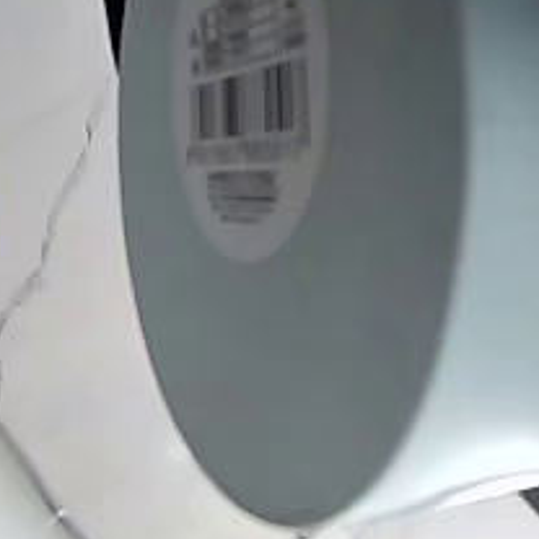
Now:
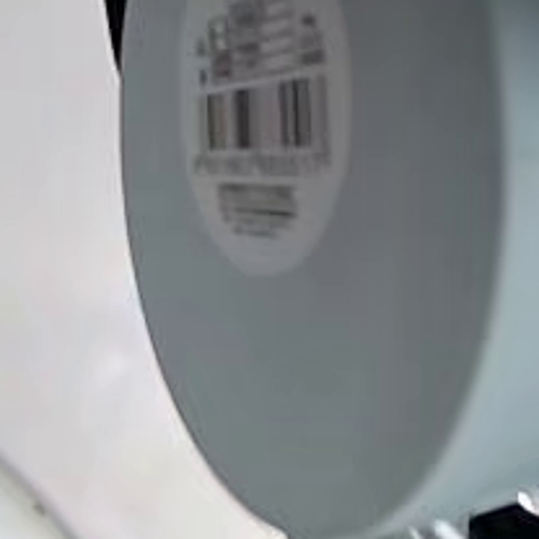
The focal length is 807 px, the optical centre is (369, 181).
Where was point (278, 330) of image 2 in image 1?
moved
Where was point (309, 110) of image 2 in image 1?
moved
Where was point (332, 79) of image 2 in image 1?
moved
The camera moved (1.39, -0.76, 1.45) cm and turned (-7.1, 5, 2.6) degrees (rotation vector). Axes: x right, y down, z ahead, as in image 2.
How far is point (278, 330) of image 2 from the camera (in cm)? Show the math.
Match in image 1: it moved, so can't triangulate
Estimated depth ≈ 8.5 cm
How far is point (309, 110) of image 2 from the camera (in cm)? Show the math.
Match in image 1: it moved, so can't triangulate
Estimated depth ≈ 7.8 cm
